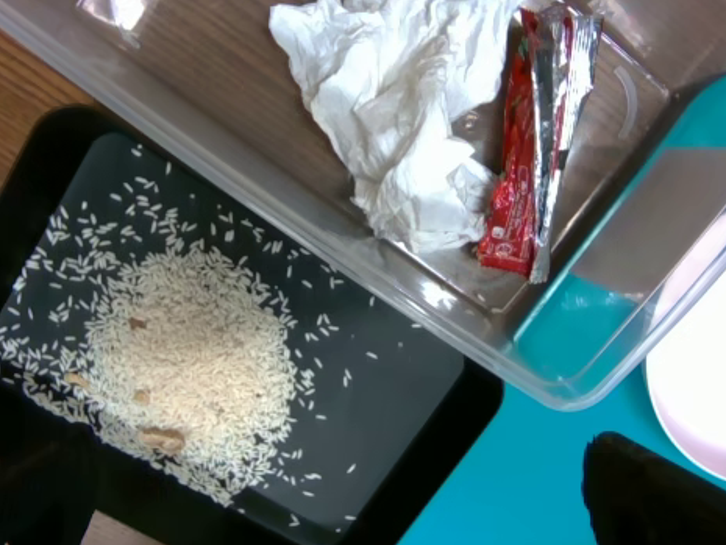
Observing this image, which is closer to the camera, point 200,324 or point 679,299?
point 679,299

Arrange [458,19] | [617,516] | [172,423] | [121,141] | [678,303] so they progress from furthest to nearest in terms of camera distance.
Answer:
[172,423] > [121,141] > [458,19] > [678,303] > [617,516]

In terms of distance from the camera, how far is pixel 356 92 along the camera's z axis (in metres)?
0.249

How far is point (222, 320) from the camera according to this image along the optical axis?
29.0cm

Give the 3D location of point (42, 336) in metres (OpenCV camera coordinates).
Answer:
(-0.185, 0.037, 0.285)

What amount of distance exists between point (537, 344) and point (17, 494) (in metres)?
0.250

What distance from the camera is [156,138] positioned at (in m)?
0.181

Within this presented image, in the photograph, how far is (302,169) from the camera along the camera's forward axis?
279 millimetres

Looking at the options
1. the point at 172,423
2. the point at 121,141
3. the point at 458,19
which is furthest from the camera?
the point at 172,423

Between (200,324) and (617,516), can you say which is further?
(200,324)

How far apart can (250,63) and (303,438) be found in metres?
0.218

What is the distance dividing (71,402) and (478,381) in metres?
0.242

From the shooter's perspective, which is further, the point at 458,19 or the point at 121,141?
the point at 121,141

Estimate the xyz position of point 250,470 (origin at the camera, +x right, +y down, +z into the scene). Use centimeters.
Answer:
(-7.0, 12.3, 31.1)

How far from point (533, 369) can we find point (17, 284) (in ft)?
0.910

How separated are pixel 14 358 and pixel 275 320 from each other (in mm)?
154

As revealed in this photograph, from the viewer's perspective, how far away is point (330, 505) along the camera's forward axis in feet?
1.053

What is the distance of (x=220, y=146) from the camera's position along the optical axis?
256 mm

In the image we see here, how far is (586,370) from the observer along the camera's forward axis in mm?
217

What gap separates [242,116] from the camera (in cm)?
27.2

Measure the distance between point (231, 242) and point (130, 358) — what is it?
91mm

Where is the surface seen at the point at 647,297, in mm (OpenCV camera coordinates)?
(121, 11, 219)

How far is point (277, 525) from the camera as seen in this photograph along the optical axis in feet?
1.053
